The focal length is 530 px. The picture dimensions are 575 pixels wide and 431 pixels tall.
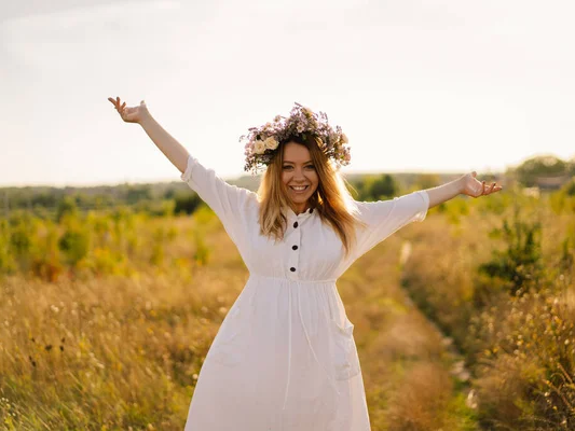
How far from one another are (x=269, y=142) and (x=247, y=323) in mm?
948

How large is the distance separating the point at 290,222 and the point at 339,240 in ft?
0.89

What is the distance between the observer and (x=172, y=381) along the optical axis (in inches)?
196

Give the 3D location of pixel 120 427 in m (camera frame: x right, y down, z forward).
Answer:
(-1.25, 1.59, 3.98)

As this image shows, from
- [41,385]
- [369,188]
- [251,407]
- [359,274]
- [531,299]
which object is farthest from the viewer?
[369,188]

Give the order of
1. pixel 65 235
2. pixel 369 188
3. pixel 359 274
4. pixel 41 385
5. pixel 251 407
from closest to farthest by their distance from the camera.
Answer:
pixel 251 407 < pixel 41 385 < pixel 65 235 < pixel 359 274 < pixel 369 188

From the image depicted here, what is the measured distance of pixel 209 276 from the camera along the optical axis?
9283 mm

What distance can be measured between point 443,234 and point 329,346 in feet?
49.0

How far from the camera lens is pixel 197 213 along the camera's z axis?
2589cm

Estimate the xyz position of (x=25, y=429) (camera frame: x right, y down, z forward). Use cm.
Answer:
(-170, 139, 345)

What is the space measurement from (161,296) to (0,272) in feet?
12.8

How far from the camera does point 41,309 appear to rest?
17.6 ft

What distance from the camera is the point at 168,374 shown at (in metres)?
4.97

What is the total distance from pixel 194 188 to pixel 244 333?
0.81m

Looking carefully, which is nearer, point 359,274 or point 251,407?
point 251,407

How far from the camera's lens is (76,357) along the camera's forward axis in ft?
15.3

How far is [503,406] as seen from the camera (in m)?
4.56

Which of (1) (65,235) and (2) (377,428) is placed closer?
(2) (377,428)

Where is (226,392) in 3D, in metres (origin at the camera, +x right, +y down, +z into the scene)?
(-0.31, 0.89, 2.66)

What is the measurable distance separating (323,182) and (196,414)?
1375 millimetres

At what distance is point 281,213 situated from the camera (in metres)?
2.77

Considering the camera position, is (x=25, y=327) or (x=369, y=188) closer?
(x=25, y=327)

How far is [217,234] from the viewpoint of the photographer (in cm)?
2055
